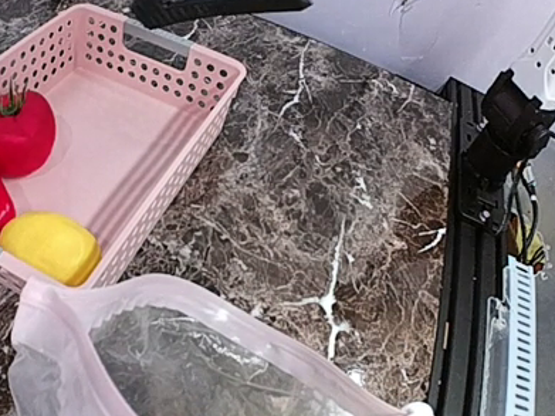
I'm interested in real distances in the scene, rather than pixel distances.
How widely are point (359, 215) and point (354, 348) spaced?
0.151 m

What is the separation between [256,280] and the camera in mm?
419

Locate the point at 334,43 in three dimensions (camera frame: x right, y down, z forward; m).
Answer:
(0.096, -0.272, 0.773)

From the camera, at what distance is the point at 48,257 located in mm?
309

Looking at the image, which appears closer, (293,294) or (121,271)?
(121,271)

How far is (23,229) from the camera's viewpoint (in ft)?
1.038

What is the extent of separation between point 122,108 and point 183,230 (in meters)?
0.165

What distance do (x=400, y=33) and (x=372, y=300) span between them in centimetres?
47.8

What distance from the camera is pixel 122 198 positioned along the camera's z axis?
0.428m

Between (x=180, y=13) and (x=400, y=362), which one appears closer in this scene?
(x=180, y=13)

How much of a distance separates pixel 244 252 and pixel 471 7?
527 mm

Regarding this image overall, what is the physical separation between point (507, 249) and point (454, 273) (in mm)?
101

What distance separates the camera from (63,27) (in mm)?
457

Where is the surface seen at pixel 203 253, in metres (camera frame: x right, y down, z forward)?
(-0.064, 0.040, 0.420)

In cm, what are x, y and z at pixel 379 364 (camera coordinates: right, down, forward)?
(8.9, 13.4, 40.0)

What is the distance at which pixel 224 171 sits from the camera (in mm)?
486

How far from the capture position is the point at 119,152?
1.503ft

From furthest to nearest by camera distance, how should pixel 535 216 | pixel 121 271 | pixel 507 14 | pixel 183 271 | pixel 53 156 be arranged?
pixel 507 14 → pixel 535 216 → pixel 53 156 → pixel 183 271 → pixel 121 271

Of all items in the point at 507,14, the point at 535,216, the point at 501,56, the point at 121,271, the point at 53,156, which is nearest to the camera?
the point at 121,271

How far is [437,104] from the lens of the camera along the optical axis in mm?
685

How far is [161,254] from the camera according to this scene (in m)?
0.406

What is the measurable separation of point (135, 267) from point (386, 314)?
0.228 meters

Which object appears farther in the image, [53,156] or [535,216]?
[535,216]
